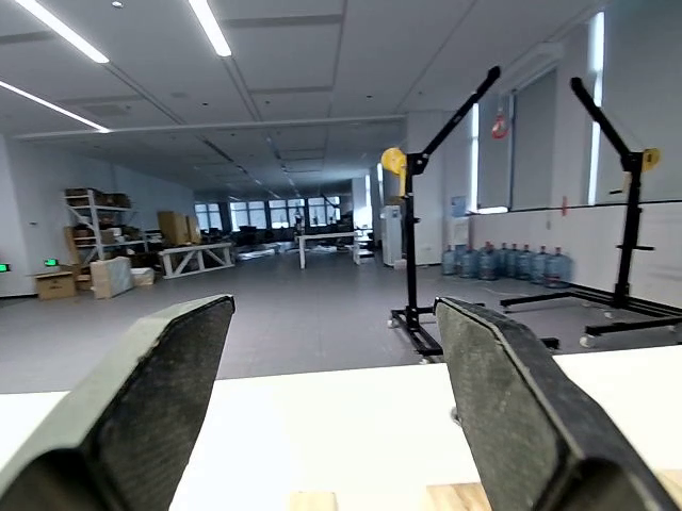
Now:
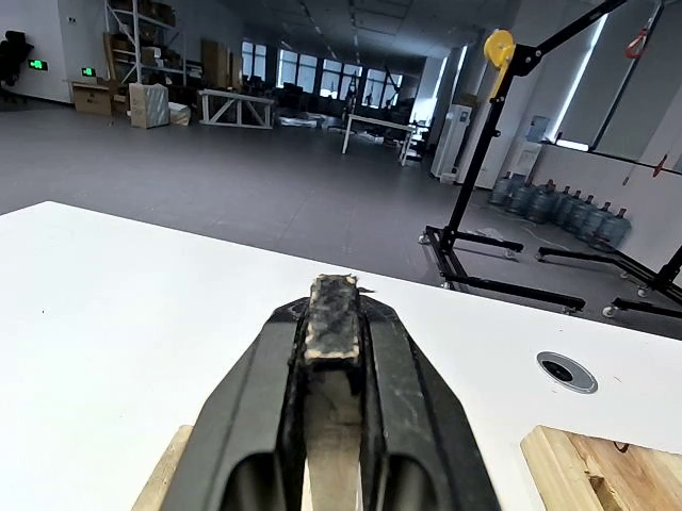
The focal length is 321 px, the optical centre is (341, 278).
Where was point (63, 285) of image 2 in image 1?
out of view
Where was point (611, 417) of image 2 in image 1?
hidden
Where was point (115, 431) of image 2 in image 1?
out of view
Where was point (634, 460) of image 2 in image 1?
hidden
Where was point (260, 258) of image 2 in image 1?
hidden
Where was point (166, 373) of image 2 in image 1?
out of view
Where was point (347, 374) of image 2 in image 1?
moved
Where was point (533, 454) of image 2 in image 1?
out of view
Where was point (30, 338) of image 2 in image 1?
out of view
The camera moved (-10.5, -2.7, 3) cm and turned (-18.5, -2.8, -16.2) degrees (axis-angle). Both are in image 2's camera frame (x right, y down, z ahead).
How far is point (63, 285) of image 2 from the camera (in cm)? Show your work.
Match in image 1: out of view, so can't triangulate
Estimated depth ≈ 32.5 cm
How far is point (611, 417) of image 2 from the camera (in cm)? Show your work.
Match in image 1: hidden, so can't triangulate
Estimated depth ≈ 29.7 cm
